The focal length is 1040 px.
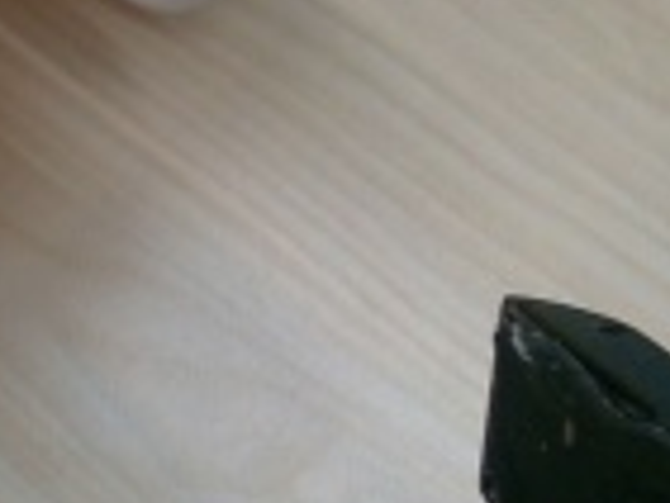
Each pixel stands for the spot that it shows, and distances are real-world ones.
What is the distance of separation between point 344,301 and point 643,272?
84mm

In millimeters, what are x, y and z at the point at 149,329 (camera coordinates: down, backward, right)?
(18, -239, -44)

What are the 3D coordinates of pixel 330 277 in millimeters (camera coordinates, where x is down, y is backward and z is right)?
(7, -261, -2)

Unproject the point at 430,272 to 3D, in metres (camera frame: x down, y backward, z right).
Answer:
(0.006, -0.271, 0.022)

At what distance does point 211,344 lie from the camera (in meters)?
0.243

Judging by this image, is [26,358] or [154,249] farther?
[154,249]

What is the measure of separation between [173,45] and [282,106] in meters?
0.034

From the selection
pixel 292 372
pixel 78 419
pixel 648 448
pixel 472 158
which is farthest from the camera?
pixel 472 158

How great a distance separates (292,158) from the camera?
274 millimetres

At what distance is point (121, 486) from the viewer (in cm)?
22.0

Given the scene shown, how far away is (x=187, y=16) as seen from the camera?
0.937ft

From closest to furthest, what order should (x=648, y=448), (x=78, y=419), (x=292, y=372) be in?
(x=648, y=448), (x=78, y=419), (x=292, y=372)

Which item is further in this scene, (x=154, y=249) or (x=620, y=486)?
(x=154, y=249)

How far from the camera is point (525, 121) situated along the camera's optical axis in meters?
0.304

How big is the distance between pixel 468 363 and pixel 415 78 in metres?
0.085

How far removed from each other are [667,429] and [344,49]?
0.747ft

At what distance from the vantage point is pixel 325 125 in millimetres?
282

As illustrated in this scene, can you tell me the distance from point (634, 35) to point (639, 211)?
0.062 m

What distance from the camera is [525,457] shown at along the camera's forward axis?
9.9cm

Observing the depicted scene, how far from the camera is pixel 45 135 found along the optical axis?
0.255 metres

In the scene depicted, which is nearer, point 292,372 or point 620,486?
point 620,486

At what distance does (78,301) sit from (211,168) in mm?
52

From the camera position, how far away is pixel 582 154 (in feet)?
0.999
